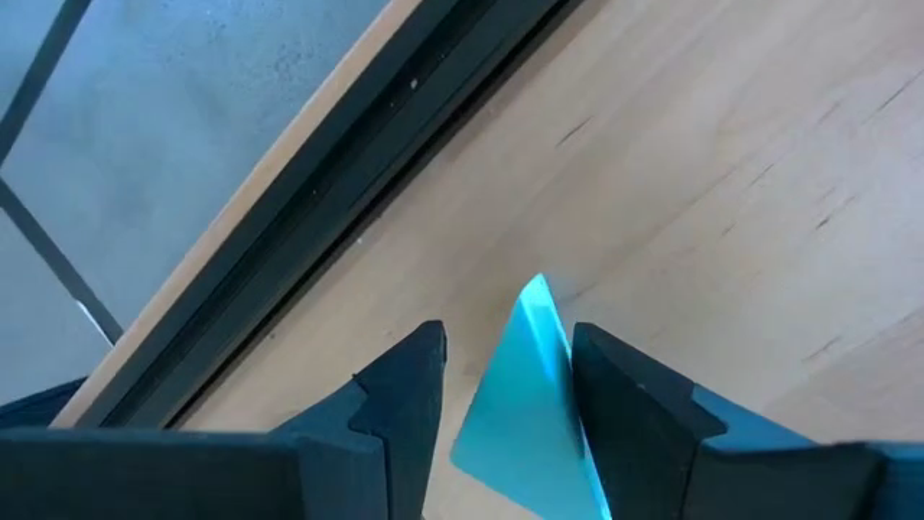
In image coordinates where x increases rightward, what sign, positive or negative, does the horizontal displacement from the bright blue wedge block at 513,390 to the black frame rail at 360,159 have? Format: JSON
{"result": "negative"}
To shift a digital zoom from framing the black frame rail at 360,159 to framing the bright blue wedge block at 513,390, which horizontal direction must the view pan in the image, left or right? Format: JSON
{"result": "right"}
